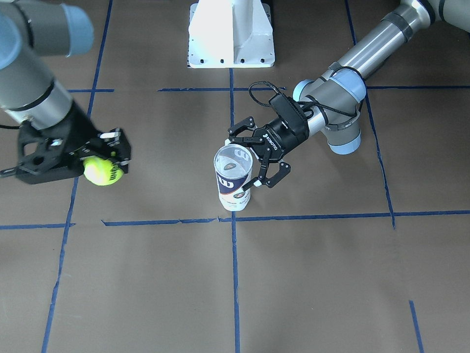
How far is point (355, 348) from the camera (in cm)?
72.8
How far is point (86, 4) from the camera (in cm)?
111.2
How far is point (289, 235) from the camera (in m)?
0.823
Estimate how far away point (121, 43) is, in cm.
105.1
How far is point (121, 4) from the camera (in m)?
1.118
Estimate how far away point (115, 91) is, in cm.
97.0
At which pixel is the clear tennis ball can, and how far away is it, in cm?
(233, 163), 74.7 cm
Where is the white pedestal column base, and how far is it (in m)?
(223, 34), 0.998 m
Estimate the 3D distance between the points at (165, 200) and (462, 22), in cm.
78.4
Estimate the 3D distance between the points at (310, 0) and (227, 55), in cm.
39.7
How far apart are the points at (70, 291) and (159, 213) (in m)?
0.255
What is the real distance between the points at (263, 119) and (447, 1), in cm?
50.4
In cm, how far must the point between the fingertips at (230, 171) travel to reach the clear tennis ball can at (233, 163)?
6.0
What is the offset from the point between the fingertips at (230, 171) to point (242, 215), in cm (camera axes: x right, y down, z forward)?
1.8, 10.6, 14.8
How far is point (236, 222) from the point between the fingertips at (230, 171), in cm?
18.7
